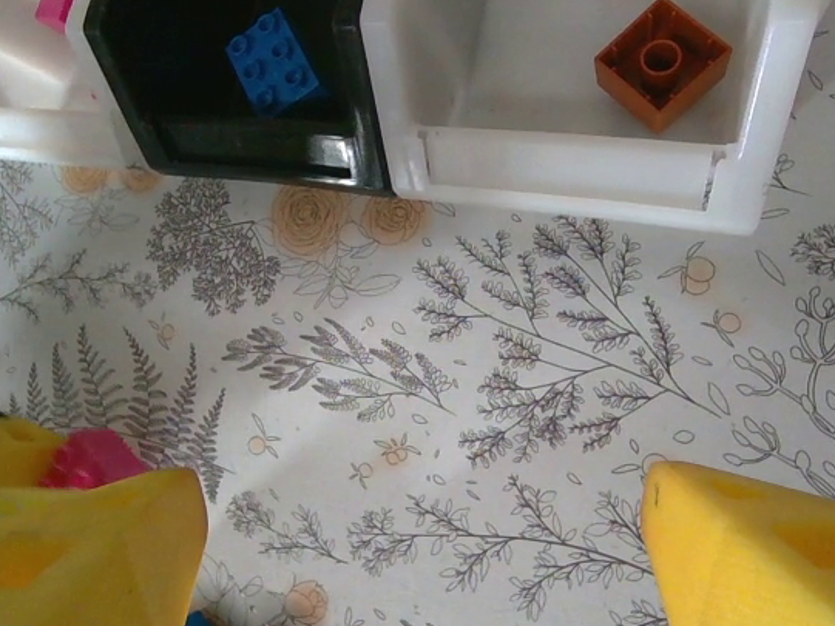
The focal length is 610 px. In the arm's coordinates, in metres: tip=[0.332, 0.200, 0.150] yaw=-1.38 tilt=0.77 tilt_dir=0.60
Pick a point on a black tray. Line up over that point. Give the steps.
Black tray: pixel (229, 145)
Spot straight below the gripper: (557, 450)
Error right in the picture ≈ -0.115 m
Error up in the picture ≈ 0.121 m
Picture right, in the arm's axes = (cos(yaw), sin(yaw)) = (cos(-1.38), sin(-1.38)) = (0.190, -0.982)
Picture up, in the arm's axes = (-sin(yaw), cos(yaw)) = (0.982, 0.190)
Move = error right · picture right + error up · picture up = -0.115 · (0.190, -0.982) + 0.121 · (0.982, 0.190) = (0.097, 0.136) m
Goal = tip + move = (0.332, 0.200) + (0.097, 0.136) = (0.429, 0.336) m
Length of the move = √(0.097² + 0.136²) = 0.167 m
Lined up already (within 0.02 m)? 0.167 ≥ 0.02, so no
